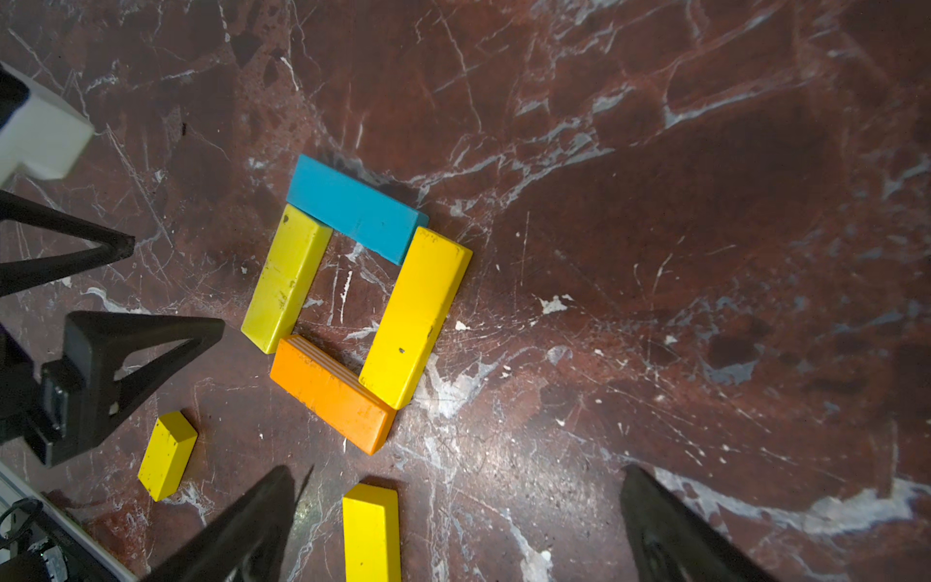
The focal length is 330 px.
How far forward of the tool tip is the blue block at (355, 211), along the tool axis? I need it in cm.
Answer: 12.3 centimetres
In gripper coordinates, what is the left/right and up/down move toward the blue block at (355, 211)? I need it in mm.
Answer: 58 millimetres to the left; 43 millimetres up
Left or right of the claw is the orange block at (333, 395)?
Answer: Left
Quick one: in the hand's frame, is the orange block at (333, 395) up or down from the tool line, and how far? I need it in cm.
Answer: 5.1 centimetres down
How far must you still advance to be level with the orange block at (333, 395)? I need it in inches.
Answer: 3.4 inches
